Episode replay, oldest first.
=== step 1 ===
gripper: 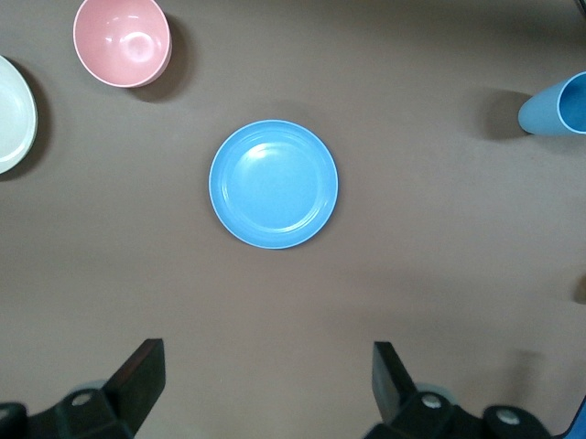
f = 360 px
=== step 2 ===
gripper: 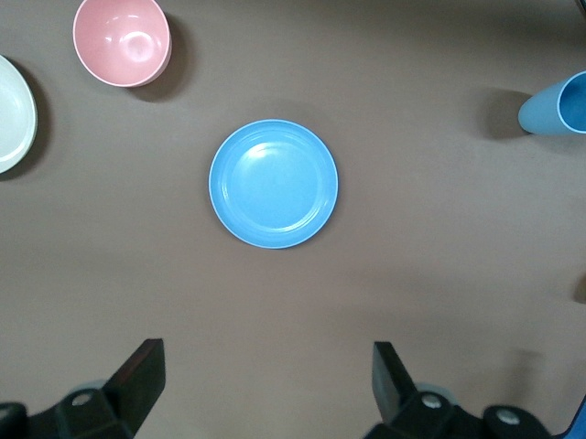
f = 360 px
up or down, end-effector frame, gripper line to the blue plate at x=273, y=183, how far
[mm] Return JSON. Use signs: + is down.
{"down_mm": -72}
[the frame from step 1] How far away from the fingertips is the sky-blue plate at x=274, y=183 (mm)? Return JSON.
{"value_mm": 415}
